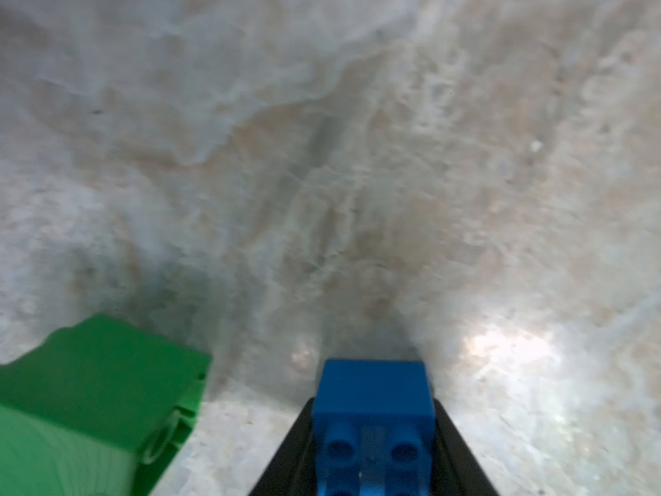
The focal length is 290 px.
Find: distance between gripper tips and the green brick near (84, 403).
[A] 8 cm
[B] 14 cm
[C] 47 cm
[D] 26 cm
A

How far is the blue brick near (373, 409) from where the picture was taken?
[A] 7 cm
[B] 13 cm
A

